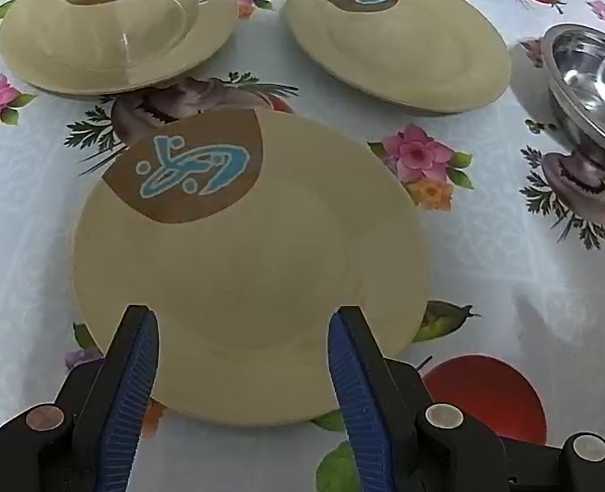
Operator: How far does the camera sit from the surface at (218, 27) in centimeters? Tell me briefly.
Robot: It's 27.2 cm away.
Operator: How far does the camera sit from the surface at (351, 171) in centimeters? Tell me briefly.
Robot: It's 23.5 cm away.
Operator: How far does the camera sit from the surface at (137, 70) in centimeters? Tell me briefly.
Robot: It's 25.2 cm away.
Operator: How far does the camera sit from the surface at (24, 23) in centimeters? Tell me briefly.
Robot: It's 25.4 cm away.
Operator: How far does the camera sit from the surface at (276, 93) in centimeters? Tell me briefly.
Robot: It's 27.0 cm away.
